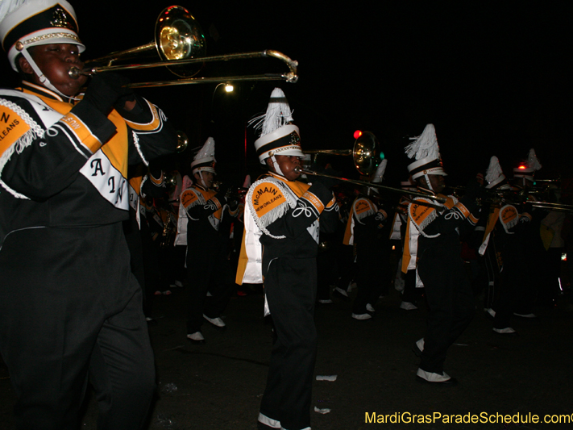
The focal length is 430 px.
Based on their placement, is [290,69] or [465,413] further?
[465,413]

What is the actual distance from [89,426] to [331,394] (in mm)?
2028

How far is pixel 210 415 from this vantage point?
3.60 meters

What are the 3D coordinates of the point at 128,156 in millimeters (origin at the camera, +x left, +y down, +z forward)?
(864, -318, 2403)

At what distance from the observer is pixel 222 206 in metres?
6.53

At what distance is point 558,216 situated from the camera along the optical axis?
311 inches

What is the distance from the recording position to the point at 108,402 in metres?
1.97

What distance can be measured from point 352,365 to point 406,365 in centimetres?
60

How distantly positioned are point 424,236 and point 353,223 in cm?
365

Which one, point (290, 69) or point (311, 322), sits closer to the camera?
point (290, 69)

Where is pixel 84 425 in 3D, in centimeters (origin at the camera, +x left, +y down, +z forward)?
(158, 165, 345)

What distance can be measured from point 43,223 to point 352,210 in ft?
20.6

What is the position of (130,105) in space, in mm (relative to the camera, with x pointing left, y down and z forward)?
(822, -580, 2322)

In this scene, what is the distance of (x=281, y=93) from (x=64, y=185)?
2.60 metres

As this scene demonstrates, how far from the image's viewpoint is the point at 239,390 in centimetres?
409

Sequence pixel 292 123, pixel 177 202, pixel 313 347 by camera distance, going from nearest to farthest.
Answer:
pixel 313 347
pixel 292 123
pixel 177 202

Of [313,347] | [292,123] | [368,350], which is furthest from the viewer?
[368,350]

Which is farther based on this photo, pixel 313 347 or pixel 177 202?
pixel 177 202

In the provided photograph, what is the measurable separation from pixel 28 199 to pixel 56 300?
446mm

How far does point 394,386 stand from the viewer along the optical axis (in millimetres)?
4178

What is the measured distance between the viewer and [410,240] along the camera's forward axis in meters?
5.15

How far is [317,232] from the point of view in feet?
11.6

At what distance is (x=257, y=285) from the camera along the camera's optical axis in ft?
29.9
